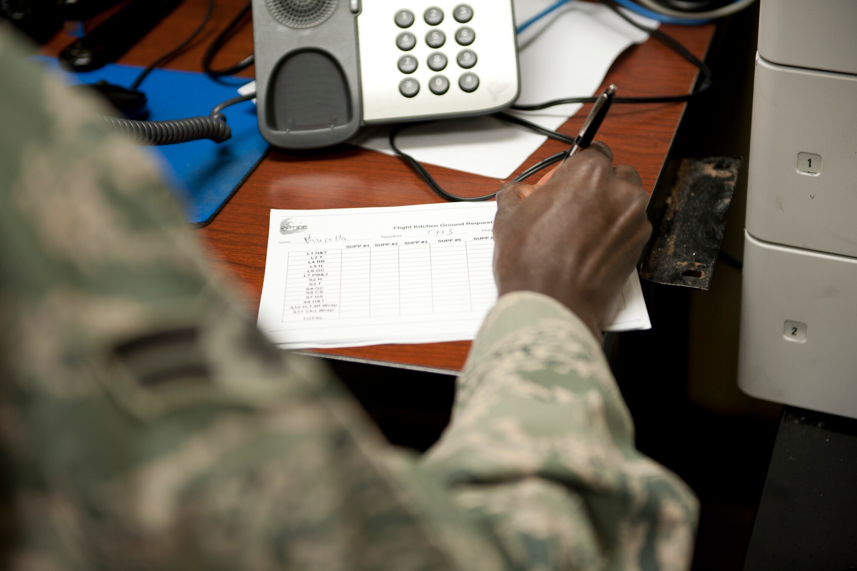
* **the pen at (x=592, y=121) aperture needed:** 0.4 inches.
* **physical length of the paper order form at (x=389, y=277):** 8.4 inches.
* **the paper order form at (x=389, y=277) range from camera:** 23.2 inches.
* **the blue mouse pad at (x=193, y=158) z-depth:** 27.8 inches.
